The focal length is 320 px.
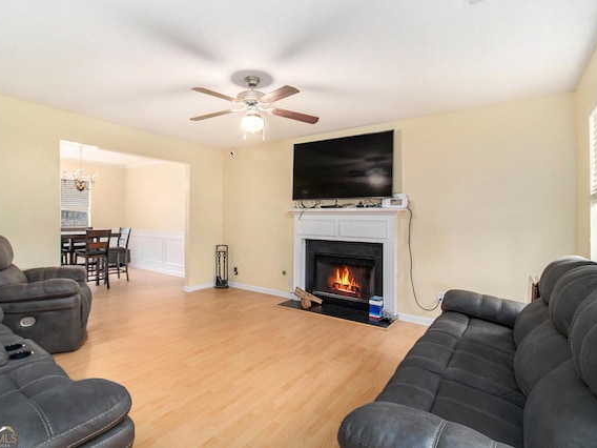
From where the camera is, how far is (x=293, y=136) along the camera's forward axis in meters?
4.80

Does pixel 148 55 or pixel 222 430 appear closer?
pixel 222 430

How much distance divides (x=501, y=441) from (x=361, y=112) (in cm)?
326

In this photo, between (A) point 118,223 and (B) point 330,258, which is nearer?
(B) point 330,258

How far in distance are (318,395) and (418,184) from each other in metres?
2.72

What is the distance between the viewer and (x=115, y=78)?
2.75 m

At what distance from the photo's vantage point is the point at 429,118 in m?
3.81

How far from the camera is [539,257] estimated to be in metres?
3.31

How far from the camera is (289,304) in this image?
4.57m

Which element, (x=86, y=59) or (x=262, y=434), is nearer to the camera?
(x=262, y=434)

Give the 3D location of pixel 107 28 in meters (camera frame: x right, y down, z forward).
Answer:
(-1.25, -1.27, 2.04)

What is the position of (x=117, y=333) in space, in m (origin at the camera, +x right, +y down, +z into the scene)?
(-1.91, 1.15, 3.28)

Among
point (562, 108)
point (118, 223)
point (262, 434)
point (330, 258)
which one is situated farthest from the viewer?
point (118, 223)

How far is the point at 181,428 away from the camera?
184cm

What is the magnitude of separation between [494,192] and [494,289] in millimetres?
1042

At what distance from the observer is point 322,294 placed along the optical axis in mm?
4698

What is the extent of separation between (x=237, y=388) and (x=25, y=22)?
282 cm

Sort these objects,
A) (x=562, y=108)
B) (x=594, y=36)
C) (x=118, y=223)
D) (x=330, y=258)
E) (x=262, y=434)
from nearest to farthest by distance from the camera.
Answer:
(x=262, y=434), (x=594, y=36), (x=562, y=108), (x=330, y=258), (x=118, y=223)

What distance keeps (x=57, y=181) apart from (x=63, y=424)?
11.3 feet

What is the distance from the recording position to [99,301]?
4.53 meters

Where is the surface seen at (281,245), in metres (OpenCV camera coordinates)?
(-0.28, 0.35, 5.10)

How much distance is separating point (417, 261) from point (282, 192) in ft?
7.44

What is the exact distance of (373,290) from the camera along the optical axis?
428 cm
